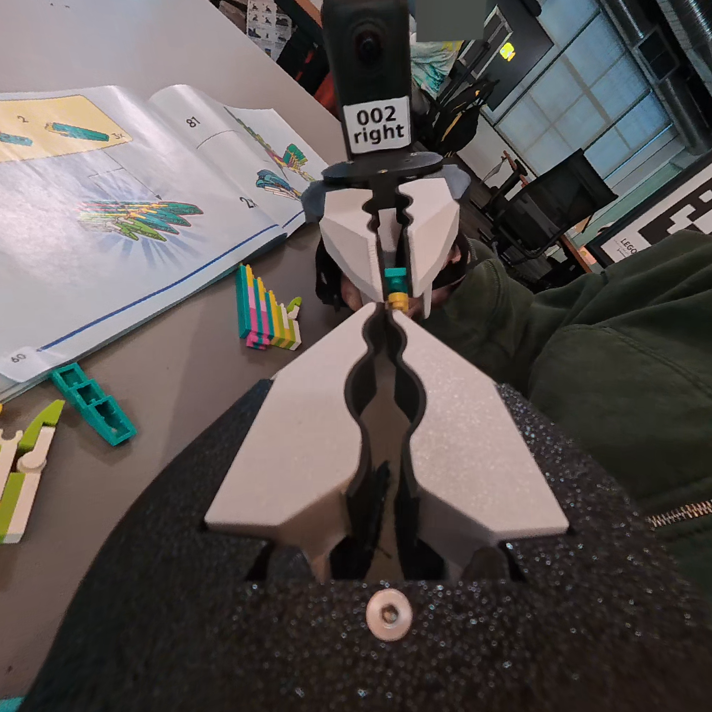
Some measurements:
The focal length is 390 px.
1. What distance separates the point at 395,181 from the point at 583,206 in cm?
Approximately 290.5cm.
2. Which is at less depth: the point at 529,567 or the point at 19,169?
The point at 529,567.
3. How far back from the lens is the point at 67,370 in cm?
Approximately 14.4cm.
4. The point at 463,126 is it farther from camera than the point at 656,310? Reply YES or NO.
YES.
5. How far off is the point at 583,206 from whoever took this picture in cm?
Approximately 248.4cm.
6. Tell me the distance between the point at 67,370 and the point at 19,169. Use cm.
Approximately 10.4cm.
